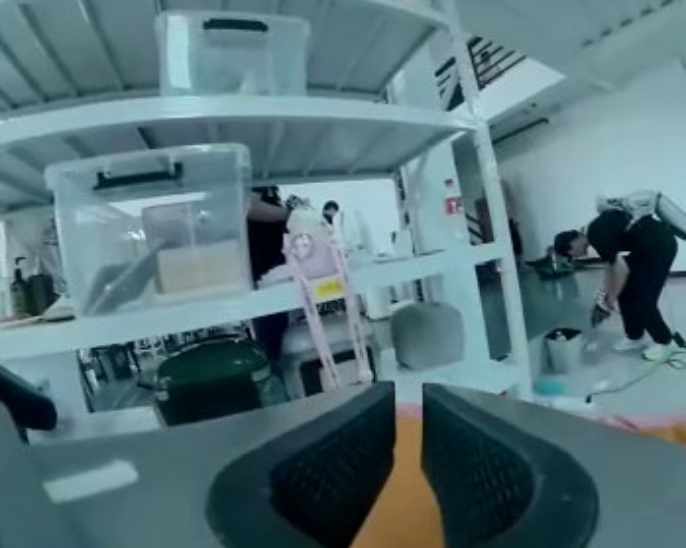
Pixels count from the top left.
<question>Estimate the distance between the camera and the surface at (677, 144). [m] Use a full sentence.</question>
<answer>Along the camera's viewing axis, the surface at (677, 144) is 1.92 m out.</answer>
<question>Which one is closer to the lens, the surface at (657, 107) or the surface at (624, 389), in this image? Use a full sentence.</question>
<answer>Between the surface at (624, 389) and the surface at (657, 107), the nearer to the camera turns out to be the surface at (624, 389).</answer>
<question>How far into the scene is the surface at (185, 397), counting from the camera in m? Use a full sentence.</question>
<answer>Looking through the camera, the surface at (185, 397) is about 0.72 m away.</answer>
<question>Are the camera and the surface at (523, 134) more than 3 m apart? True or false?</question>
<answer>True.</answer>
<question>How far back from the lens is the surface at (665, 374) in m? Use a full sentence.</question>
<answer>From the lens, the surface at (665, 374) is about 1.14 m away.</answer>
<question>Would you say the surface at (651, 16) lies more than 0.73 m from where the camera is? True or false?</question>
<answer>True.</answer>
